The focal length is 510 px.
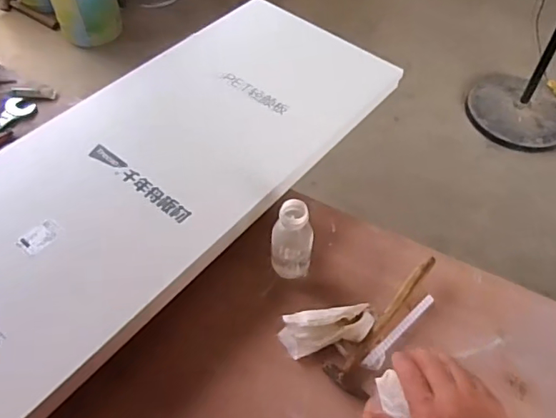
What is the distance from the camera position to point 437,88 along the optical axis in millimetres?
2139

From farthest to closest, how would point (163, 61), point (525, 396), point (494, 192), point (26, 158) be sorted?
point (494, 192)
point (163, 61)
point (26, 158)
point (525, 396)

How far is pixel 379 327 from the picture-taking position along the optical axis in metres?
0.75

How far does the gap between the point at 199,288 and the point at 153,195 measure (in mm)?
160

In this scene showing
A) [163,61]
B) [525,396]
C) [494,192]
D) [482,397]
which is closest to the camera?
[482,397]

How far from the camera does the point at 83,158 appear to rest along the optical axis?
838mm

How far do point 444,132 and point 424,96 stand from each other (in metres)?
0.17

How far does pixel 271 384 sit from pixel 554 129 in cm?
188.8

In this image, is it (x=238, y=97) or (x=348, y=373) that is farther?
(x=238, y=97)

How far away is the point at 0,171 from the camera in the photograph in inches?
33.01

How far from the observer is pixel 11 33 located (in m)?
2.27

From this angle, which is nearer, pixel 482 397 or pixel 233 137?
pixel 482 397

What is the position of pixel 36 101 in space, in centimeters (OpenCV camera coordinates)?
(-48.9, -21.9, 104.7)

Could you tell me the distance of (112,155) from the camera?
2.771ft

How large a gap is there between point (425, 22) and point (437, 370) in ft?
6.29

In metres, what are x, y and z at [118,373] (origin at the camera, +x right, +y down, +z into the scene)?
(-0.204, 0.208, 0.684)

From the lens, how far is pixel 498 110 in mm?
2138

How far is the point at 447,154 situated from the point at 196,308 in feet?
5.25

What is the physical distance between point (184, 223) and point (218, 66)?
0.35m

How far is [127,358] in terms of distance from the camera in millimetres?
694

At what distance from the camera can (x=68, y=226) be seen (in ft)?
2.50

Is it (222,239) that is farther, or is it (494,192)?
(494,192)

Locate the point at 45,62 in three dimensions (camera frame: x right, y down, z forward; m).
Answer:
(-0.903, -0.574, 2.001)
